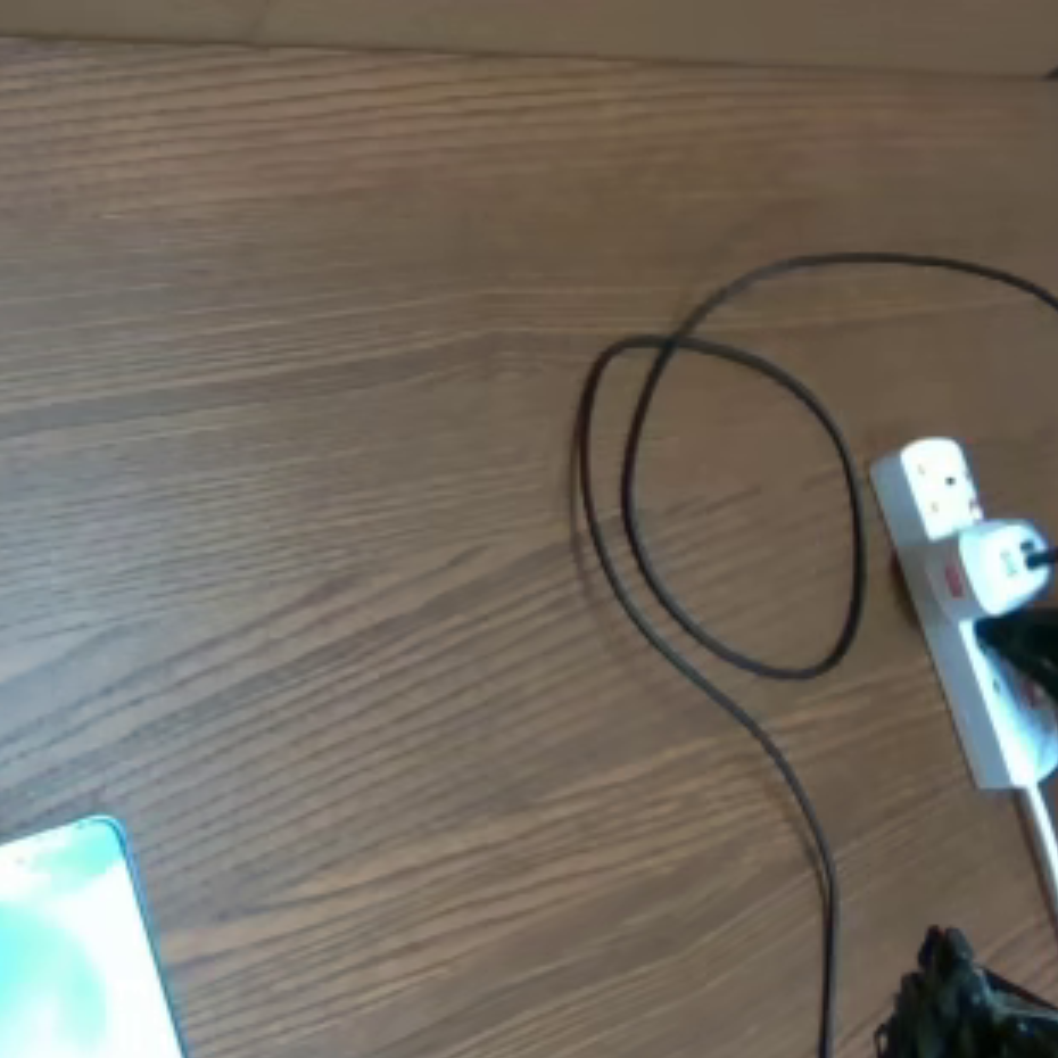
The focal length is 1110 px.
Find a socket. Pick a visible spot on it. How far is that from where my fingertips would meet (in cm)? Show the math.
Where the fingertips would meet: at (371, 1009), depth ≈ 9.5 cm
Socket: at (919, 479), depth ≈ 64.2 cm
Forward = object depth - fingertip depth = 64.2 - 9.5 = 54.7 cm
Right of the fingertips ≈ 31.3 cm
Down from the fingertips ≈ -11.4 cm
Straight-line distance = √(forward² + right² + down²) = √(54.7² + 31.3² + (-11.4)²) = 64.0 cm
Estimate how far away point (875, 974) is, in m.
0.588
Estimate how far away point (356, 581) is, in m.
0.491
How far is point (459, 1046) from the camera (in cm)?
47.0
